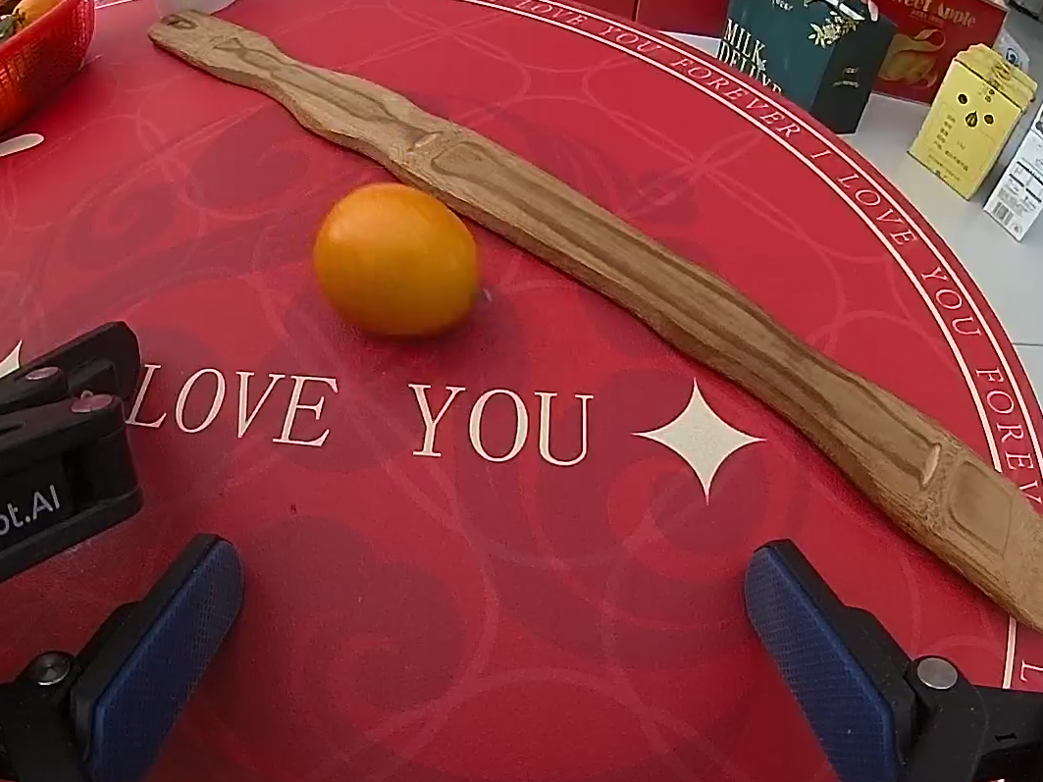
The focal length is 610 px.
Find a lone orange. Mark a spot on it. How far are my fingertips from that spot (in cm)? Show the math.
Where the fingertips would meet: at (495, 535), depth ≈ 12.9 cm
Lone orange: at (396, 258), depth ≈ 12.1 cm
Forward = object depth - fingertip depth = 12.1 - 12.9 = -0.8 cm
Right of the fingertips ≈ -2.0 cm
Down from the fingertips ≈ -5.9 cm
Total distance = √(forward² + right² + down²) = √((-0.8)² + (-2.0)² + (-5.9)²) = 6.3 cm
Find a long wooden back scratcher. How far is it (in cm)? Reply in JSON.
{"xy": [583, 256], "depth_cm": 15.0}
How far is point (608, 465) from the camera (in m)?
0.126
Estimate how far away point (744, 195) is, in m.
0.178
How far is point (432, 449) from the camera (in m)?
0.128
